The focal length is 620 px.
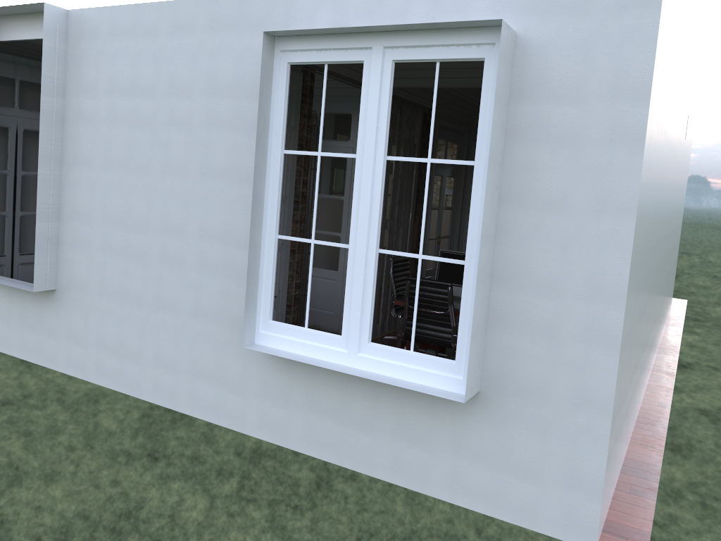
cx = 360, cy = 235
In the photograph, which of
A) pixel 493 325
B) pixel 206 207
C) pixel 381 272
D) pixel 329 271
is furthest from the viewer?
pixel 381 272

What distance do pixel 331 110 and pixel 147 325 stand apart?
353 centimetres

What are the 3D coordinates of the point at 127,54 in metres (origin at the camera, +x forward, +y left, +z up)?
(4.78, 1.79, 1.39)

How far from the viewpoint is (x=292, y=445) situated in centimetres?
417

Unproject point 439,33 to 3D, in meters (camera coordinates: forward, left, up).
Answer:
(3.42, -0.43, 1.11)

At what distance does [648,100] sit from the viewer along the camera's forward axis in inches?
120

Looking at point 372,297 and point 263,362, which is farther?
point 263,362

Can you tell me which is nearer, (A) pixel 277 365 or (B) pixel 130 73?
(A) pixel 277 365

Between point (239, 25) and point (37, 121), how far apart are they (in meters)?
3.61

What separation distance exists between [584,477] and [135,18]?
435 centimetres

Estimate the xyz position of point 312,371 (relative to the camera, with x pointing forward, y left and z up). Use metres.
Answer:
(4.07, 0.31, -0.89)

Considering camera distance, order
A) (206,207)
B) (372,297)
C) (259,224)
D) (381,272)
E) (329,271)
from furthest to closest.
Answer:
1. (381,272)
2. (329,271)
3. (206,207)
4. (259,224)
5. (372,297)

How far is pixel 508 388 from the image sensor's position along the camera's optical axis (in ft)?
11.3

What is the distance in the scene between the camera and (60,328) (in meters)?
5.28

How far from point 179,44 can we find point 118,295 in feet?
6.53

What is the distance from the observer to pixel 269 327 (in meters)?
4.07

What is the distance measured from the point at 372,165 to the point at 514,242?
0.92 meters

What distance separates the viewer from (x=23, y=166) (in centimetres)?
699

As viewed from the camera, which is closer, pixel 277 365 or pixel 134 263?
pixel 277 365

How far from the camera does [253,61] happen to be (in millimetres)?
4203

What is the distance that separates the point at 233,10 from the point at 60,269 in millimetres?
2652

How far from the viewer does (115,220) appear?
491cm

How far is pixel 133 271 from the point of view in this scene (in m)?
4.83
